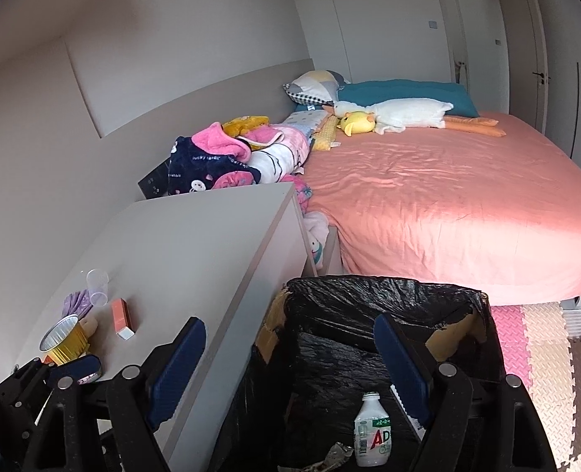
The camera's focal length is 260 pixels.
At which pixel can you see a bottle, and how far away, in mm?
x=372, y=431, 313 millimeters

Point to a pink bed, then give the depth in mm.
x=455, y=205, 735 millimeters

